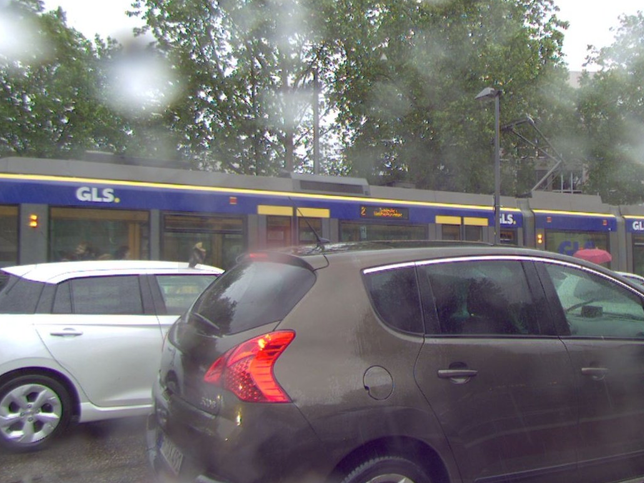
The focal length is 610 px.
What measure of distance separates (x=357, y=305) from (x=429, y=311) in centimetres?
36

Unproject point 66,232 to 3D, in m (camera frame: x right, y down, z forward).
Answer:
(-4.26, -0.13, 10.89)

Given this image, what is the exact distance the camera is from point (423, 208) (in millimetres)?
13895

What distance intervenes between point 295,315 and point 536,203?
14086 millimetres

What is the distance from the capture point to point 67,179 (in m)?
10.9

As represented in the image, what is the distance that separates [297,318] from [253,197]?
9.60 metres

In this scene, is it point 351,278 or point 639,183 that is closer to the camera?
point 351,278

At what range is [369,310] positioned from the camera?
280 centimetres

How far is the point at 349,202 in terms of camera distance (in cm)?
1307

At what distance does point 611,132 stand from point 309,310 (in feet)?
152

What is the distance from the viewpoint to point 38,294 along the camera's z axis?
5.37 metres

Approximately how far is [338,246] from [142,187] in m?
9.16

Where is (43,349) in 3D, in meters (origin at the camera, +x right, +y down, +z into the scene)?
(-2.17, 0.82, 5.09)

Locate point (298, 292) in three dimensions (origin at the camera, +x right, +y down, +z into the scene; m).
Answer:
(-0.09, 0.21, 2.71)

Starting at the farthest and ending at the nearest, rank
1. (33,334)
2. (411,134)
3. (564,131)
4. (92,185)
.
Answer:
(564,131)
(411,134)
(92,185)
(33,334)

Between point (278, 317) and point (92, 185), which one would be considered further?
point (92, 185)

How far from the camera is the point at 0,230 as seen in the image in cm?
1056

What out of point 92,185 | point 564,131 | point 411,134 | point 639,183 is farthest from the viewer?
point 564,131

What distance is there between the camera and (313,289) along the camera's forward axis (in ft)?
9.17

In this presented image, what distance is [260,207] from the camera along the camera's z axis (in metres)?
12.3

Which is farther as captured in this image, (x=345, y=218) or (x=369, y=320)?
(x=345, y=218)

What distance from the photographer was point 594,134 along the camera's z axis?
42.6m

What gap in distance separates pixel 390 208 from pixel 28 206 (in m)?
7.26
